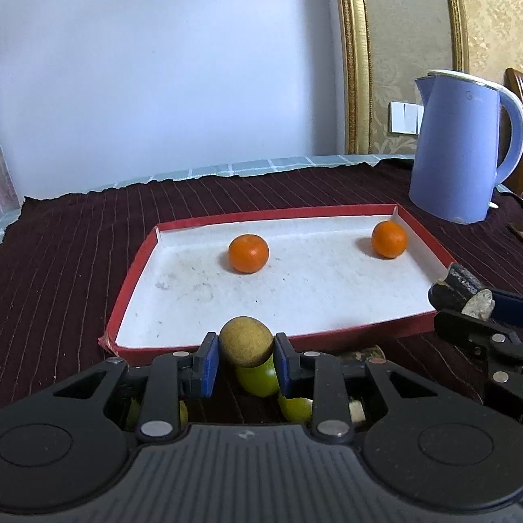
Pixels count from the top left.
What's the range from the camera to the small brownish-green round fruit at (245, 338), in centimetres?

about 13.8 cm

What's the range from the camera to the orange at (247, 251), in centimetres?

about 30.4 cm

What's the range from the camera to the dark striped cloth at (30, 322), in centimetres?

about 27.6 cm

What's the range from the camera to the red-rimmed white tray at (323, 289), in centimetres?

about 28.6 cm

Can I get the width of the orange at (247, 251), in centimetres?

about 4.1 cm

